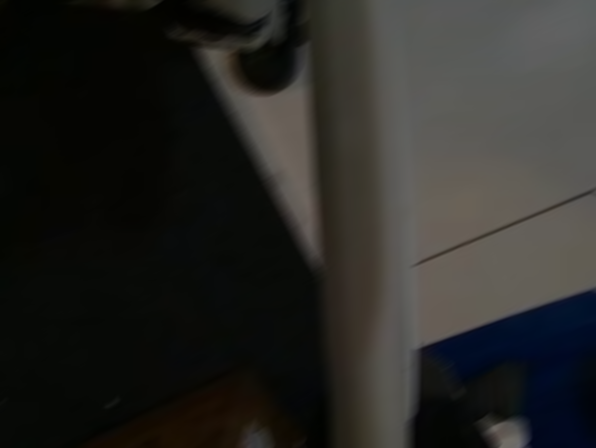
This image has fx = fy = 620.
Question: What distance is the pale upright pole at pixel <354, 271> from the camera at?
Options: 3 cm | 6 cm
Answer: 6 cm

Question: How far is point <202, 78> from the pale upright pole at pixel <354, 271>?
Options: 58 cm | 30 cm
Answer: 58 cm

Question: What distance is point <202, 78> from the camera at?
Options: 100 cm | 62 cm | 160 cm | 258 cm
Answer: 62 cm

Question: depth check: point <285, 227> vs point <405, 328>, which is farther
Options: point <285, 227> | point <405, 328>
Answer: point <285, 227>

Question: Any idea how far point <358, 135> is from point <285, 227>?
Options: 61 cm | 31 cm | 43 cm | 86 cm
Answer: 61 cm

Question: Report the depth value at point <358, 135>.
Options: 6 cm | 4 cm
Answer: 6 cm

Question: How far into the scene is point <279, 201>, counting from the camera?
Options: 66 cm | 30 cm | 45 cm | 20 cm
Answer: 66 cm

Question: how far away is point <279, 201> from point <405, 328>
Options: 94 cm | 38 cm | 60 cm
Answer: 60 cm

